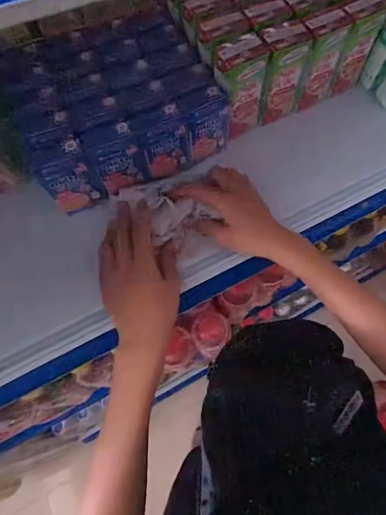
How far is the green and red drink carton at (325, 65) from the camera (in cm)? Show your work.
Edge pixels: (329, 10), (320, 101)
True size: about 11.2 cm
Size in pixels = sqrt((329 - 320)^2 + (101 - 10)^2) = 91 px
Focal length: about 360 px
Distance = focal length * true size / size in pixels = 360 * 11.2 / 91 = 44.3 cm
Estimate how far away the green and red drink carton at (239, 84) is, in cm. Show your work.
Edge pixels: (236, 39), (256, 126)
True size: about 10.4 cm
Size in pixels = sqrt((256 - 236)^2 + (126 - 39)^2) = 89 px
Distance = focal length * true size / size in pixels = 360 * 10.4 / 89 = 42.1 cm
